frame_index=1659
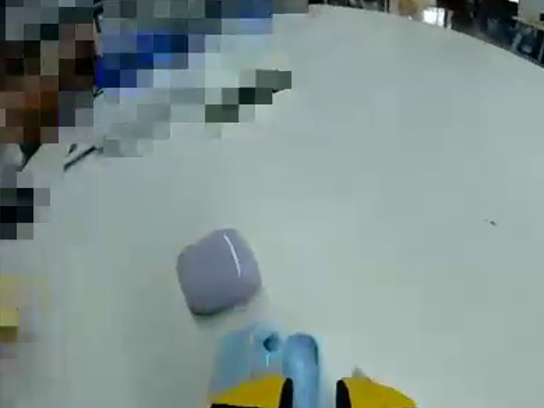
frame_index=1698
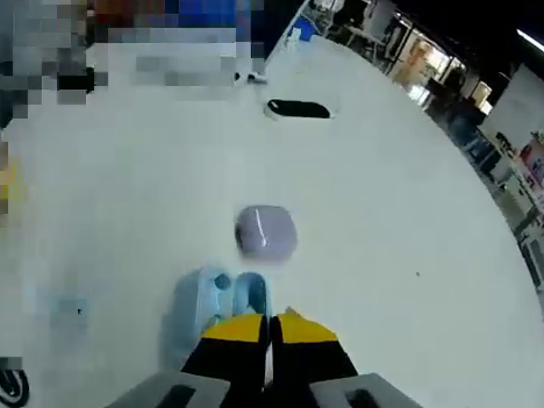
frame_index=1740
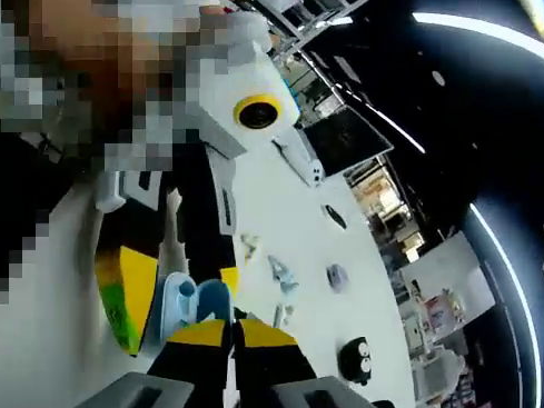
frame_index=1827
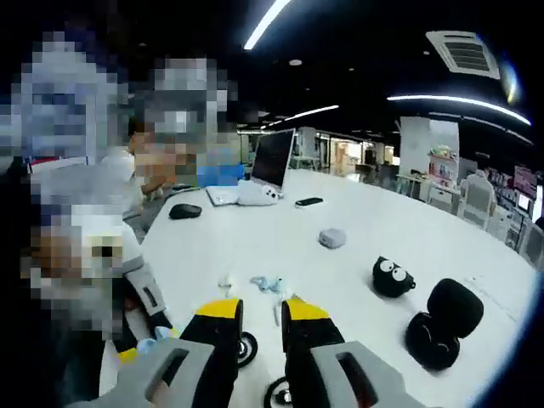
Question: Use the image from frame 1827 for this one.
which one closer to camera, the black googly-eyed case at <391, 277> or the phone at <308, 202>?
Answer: black googly-eyed case

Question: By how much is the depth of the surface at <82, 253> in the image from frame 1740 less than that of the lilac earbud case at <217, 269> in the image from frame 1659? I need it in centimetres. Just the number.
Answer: 6.0

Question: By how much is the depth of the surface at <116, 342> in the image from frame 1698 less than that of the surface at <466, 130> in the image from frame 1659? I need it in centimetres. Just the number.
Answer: 12.8

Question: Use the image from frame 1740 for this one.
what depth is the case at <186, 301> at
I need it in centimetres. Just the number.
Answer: 11.3

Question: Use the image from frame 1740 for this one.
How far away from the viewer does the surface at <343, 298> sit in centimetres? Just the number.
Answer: 39.9

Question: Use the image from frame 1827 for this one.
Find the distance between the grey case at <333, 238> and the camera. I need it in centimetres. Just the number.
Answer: 32.7

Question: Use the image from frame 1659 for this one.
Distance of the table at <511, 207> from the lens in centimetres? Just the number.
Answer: 17.5

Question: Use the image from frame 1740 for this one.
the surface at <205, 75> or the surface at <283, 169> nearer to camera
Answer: surface at <205, 75>

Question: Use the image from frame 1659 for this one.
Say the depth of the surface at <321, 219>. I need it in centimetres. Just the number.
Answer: 20.3

